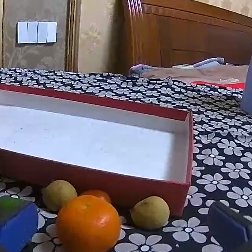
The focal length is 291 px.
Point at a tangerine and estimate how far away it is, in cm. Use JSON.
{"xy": [88, 225], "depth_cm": 17.4}
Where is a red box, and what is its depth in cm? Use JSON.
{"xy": [115, 177], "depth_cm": 22.9}
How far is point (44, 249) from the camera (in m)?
0.182
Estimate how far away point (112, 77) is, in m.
0.721
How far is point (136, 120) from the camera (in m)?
0.409
